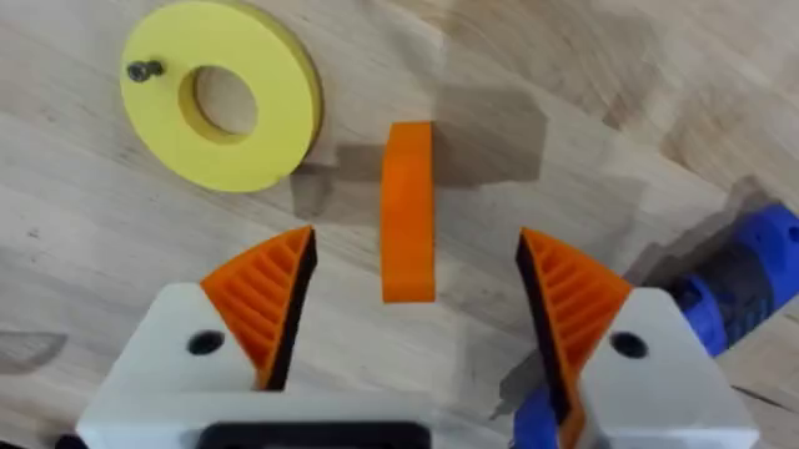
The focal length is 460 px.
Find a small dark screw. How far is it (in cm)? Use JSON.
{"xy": [145, 71], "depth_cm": 19.2}
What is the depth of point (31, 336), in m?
0.319
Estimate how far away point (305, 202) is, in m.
0.253
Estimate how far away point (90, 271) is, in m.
0.286
